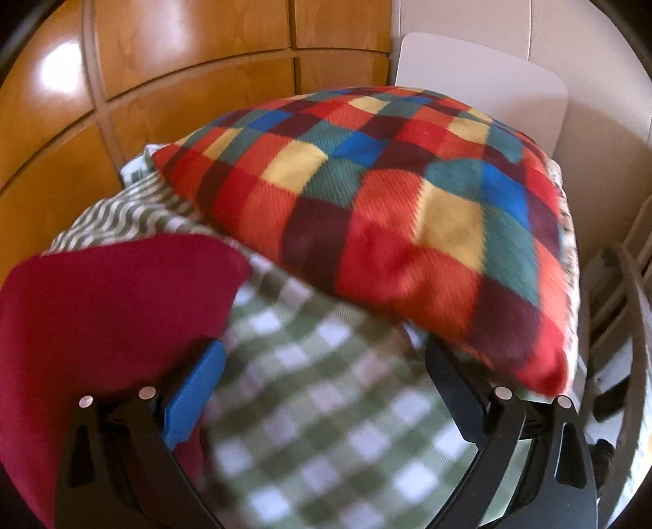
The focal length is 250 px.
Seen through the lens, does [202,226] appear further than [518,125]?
No

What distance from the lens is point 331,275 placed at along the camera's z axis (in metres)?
0.129

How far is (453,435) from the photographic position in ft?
0.289

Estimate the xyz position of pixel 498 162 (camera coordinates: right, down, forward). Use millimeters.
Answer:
(122, -79, 138)

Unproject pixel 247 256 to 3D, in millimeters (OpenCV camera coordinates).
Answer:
(-50, -11, 153)

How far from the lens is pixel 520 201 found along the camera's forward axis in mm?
114

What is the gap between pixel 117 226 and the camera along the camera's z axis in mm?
202

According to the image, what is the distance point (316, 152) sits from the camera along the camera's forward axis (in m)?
0.163

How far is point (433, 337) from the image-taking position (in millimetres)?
107

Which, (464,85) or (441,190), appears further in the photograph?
(464,85)

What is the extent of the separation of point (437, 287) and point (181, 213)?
226mm

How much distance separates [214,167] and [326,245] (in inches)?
5.19

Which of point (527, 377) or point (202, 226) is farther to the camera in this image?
point (202, 226)

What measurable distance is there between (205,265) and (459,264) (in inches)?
4.76

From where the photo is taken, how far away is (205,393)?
0.088m

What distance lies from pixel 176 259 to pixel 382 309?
10.6 centimetres

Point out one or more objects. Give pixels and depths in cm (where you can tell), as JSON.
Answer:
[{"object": "red garment", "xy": [110, 309]}, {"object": "multicoloured checked pillow", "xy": [391, 211], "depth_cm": 12.3}]

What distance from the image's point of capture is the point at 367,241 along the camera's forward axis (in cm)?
12.2
